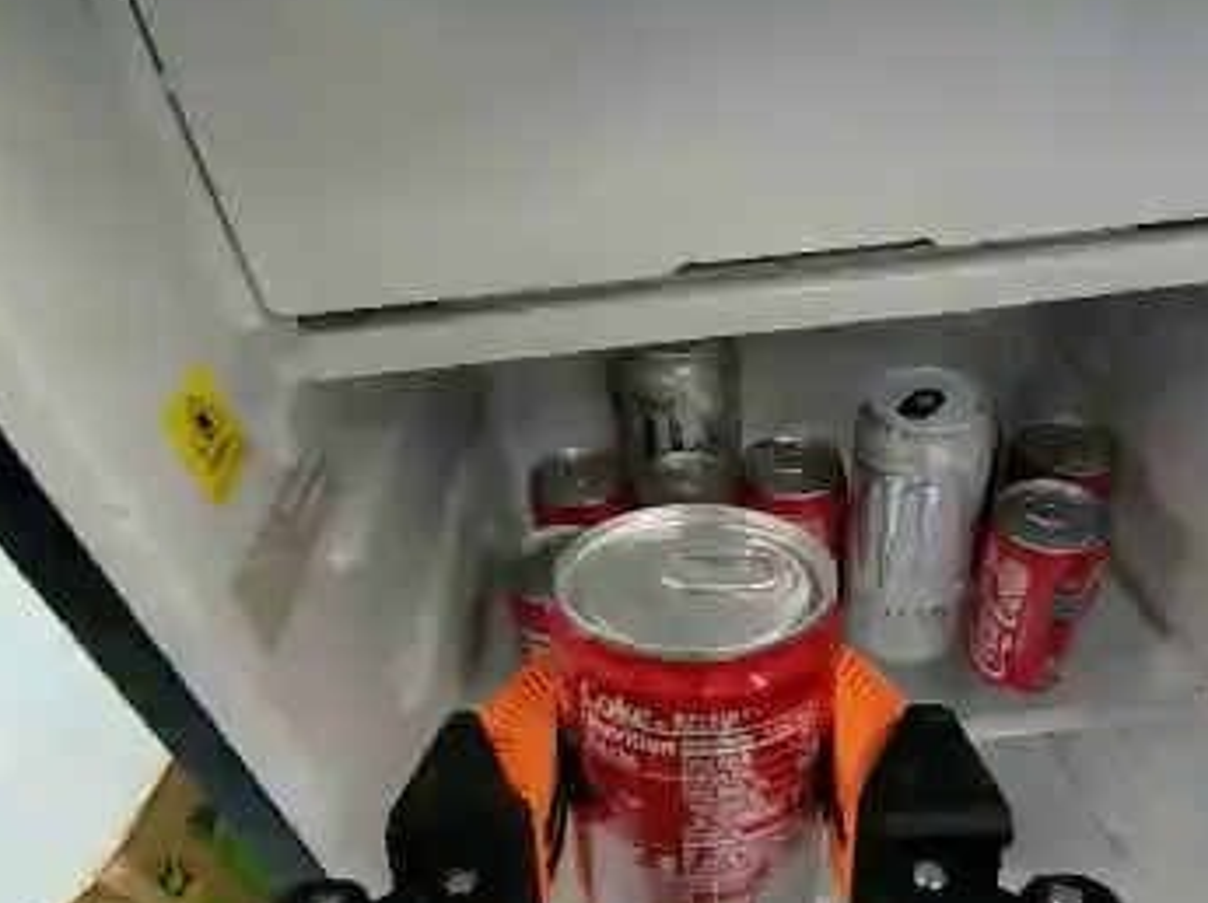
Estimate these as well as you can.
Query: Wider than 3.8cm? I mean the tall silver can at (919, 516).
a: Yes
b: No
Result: a
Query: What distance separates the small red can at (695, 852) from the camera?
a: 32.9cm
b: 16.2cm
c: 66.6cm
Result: b
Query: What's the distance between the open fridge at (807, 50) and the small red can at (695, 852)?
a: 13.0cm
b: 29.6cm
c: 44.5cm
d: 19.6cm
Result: d
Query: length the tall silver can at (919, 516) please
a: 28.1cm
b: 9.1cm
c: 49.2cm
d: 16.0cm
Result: d
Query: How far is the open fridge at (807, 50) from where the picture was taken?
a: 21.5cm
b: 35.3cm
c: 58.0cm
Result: a
